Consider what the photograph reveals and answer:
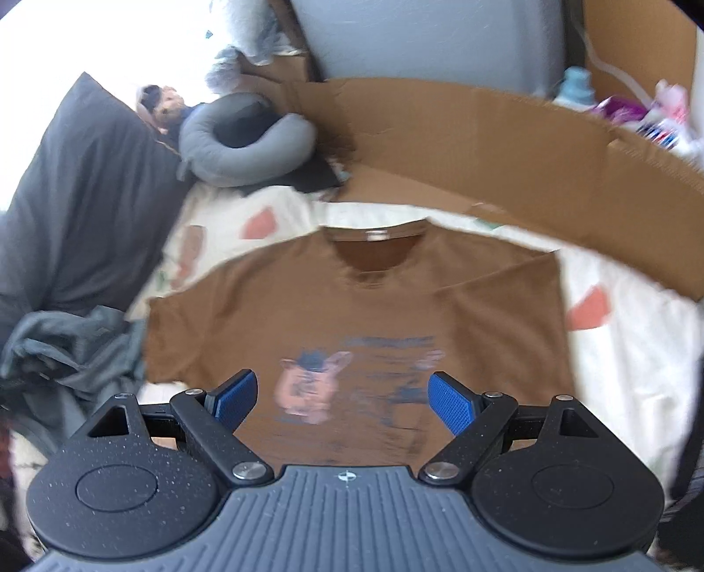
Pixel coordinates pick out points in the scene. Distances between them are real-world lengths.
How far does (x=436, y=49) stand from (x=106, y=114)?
62.2 centimetres

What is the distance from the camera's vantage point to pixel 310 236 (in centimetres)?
53.9

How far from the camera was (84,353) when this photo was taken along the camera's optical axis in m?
0.466

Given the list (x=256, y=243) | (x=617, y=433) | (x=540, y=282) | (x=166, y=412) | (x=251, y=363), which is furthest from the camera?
(x=256, y=243)

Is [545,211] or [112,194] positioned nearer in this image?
[545,211]

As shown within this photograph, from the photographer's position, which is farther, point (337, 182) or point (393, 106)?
point (337, 182)

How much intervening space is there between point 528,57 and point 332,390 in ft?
1.749

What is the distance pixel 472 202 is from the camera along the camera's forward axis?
1.721 feet

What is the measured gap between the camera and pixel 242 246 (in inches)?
21.57

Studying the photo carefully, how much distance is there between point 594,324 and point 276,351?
0.444 meters

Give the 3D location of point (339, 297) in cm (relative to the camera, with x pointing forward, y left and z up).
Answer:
(47.6, 1.9, 0.7)

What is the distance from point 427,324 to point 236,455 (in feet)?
1.230

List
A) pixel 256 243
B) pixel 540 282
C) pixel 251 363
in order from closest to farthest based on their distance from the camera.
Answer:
1. pixel 540 282
2. pixel 251 363
3. pixel 256 243

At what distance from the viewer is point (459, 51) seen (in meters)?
0.344

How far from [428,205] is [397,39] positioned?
0.295 metres

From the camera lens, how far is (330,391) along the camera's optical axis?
1.345 feet

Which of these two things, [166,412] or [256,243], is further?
[256,243]

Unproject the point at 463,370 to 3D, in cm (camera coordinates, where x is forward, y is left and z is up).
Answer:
(37.0, -13.3, -8.2)

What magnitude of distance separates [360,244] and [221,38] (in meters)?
0.490

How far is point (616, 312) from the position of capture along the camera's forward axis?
0.339 m

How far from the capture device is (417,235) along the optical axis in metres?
0.487

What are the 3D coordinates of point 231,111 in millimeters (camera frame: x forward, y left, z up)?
(579, 258, 406)

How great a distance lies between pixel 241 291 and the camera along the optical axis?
52.4 centimetres
